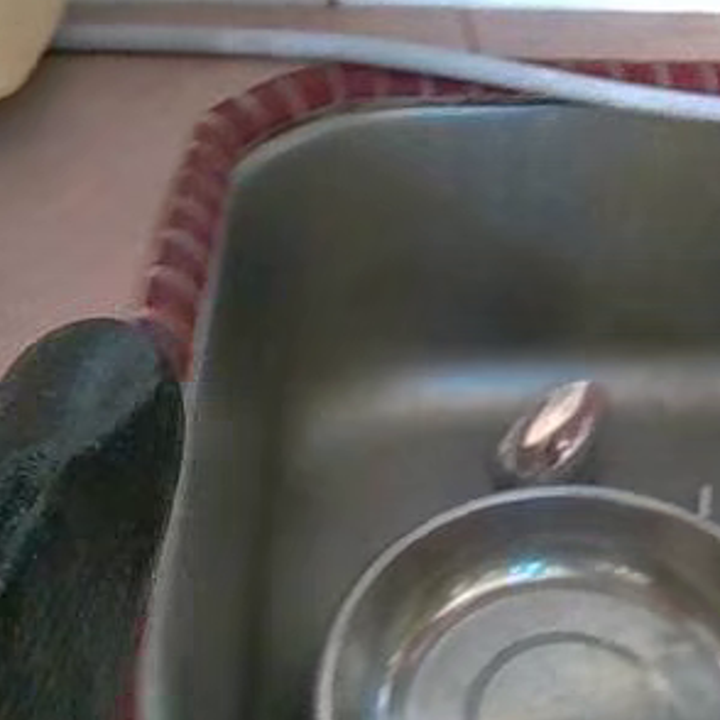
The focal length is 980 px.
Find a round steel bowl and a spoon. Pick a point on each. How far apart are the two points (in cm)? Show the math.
Round steel bowl: pixel (564, 711), depth ≈ 33.8 cm
Spoon: pixel (549, 429), depth ≈ 42.2 cm
Difference across the image ≈ 9.0 cm
Depth difference = 42.2 − 33.8 = 8.4 cm
Total distance = √(difference across the image² + depth difference²) = √(9.0² + 8.4²) = 12.3 cm
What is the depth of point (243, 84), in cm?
36.6
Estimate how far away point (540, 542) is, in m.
0.386
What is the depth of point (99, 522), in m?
0.078
